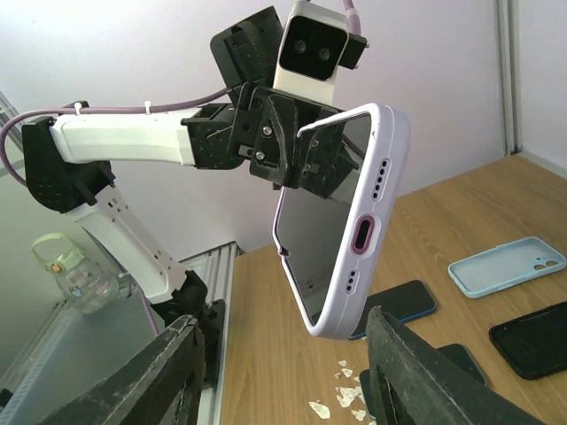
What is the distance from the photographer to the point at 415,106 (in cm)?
77.5

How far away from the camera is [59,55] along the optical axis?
67.7cm

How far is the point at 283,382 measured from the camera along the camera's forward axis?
1.712ft

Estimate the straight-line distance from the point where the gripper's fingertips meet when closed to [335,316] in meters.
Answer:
0.016

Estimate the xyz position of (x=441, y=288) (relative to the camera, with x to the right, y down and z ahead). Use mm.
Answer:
(253, 120, 556)

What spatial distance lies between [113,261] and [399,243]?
722 mm

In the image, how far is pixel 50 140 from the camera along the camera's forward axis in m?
0.410

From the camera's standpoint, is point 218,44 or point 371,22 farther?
point 371,22

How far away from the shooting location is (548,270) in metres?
0.500

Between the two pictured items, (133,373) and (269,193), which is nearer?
(133,373)

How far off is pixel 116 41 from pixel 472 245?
0.771 meters

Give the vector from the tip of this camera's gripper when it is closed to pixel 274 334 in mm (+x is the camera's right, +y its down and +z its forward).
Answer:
(-19, 179, 513)

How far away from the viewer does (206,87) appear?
724 millimetres

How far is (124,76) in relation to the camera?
0.704m

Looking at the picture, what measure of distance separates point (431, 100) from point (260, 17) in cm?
58.5

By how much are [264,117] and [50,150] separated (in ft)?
1.013

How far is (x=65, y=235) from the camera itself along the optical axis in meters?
0.856

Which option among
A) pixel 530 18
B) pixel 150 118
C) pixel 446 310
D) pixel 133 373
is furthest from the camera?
pixel 530 18

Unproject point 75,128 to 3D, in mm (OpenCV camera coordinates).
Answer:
(-246, -100, 404)

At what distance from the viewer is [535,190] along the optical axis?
0.660 metres

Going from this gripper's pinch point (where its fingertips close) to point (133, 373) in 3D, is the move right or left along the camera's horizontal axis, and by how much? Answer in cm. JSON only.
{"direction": "left", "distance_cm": 2.9}

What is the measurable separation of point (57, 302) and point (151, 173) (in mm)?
532

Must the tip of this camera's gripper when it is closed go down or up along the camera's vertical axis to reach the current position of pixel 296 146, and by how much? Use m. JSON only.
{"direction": "up", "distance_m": 0.077}

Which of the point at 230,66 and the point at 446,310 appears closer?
the point at 230,66

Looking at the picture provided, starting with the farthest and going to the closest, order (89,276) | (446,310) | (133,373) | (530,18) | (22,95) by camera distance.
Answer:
(89,276) > (22,95) > (530,18) > (446,310) > (133,373)

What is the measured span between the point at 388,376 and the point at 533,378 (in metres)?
0.442

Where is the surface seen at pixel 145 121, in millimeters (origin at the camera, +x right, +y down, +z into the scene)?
(-157, -104, 389)
